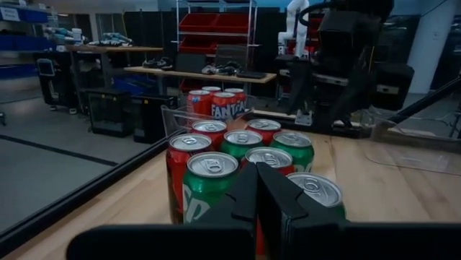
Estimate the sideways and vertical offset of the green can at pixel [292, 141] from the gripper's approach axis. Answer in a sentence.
It's 0.071 m to the right and 0.066 m down.
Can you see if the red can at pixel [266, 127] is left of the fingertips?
no
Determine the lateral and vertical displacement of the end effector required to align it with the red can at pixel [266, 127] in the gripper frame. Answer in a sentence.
The alignment correction needed for the red can at pixel [266, 127] in the gripper's own frame is 0.044 m to the right and 0.065 m down.
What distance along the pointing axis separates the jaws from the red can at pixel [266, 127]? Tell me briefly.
Approx. 0.258 m.
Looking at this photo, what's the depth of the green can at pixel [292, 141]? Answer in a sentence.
The depth is 0.320 m.
